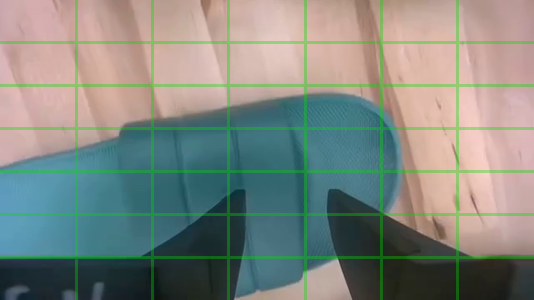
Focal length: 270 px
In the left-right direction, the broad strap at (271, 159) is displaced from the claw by 0.7cm left.
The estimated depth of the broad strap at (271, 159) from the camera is 12.6cm.
